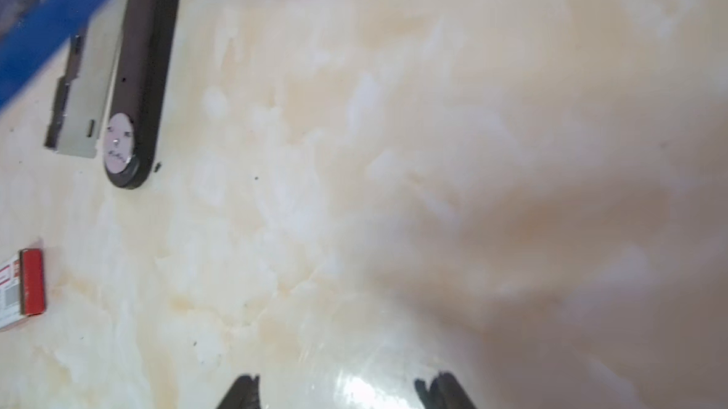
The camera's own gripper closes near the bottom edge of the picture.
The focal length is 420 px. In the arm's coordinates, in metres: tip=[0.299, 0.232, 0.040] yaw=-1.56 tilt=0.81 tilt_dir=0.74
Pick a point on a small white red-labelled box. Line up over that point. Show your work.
Small white red-labelled box: at (13, 285)
Spot straight below the gripper: (404, 353)
Error right in the image ≈ -0.271 m
Error up in the image ≈ -0.005 m (measured in the arm's xy plane; from this camera angle, the point appears above the landing spot)
Image right, in the arm's axes = (cos(yaw), sin(yaw)) = (cos(-1.56), sin(-1.56)) = (0.011, -1.000)
Image up, in the arm's axes = (-sin(yaw), cos(yaw)) = (1.000, 0.011)
Move = error right × image right + error up × image up = -0.271 × (0.011, -1.000) + (-0.005) × (1.000, 0.011) = (-0.008, 0.271) m
Goal = tip + move = (0.299, 0.232) + (-0.008, 0.271) = (0.291, 0.503) m
Length of the move = √((-0.008)² + 0.271²) = 0.271 m
Lined up to begin with (within 0.02 m)? 0.271 ≥ 0.02, so no
